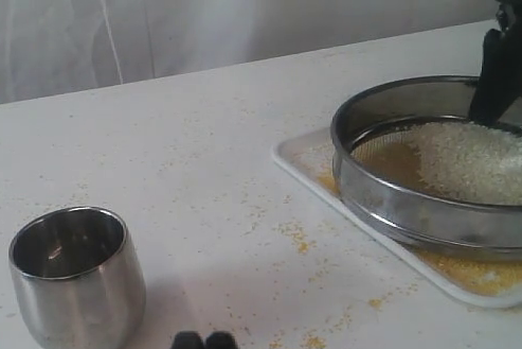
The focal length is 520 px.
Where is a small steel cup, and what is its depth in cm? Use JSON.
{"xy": [74, 264], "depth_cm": 32.8}
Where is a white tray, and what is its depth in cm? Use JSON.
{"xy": [305, 156], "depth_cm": 50.3}
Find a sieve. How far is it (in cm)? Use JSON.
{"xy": [423, 220], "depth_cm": 35.1}
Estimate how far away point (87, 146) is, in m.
0.549
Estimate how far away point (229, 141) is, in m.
0.536
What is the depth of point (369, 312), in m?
0.330
